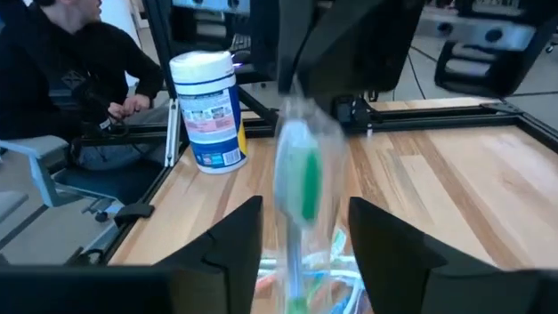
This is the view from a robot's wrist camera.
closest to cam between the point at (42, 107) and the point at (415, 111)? point at (415, 111)
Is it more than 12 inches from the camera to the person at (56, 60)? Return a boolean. true
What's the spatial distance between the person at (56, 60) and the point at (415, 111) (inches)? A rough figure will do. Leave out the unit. 32
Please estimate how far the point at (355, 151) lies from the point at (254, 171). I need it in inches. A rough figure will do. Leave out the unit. 8
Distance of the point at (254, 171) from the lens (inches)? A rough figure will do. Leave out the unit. 22
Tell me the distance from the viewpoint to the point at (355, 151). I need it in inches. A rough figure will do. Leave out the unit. 23
